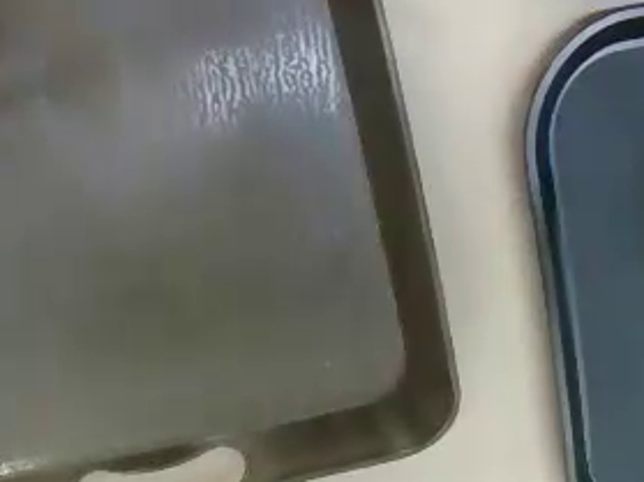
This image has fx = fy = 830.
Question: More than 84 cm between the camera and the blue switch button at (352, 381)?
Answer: I don't see the blue switch button anywhere in the frame.

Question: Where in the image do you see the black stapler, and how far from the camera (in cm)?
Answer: This photo doesn't show any black stapler.

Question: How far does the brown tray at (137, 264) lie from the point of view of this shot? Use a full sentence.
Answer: In camera coordinates, the brown tray at (137, 264) has a depth of 35.5 cm.

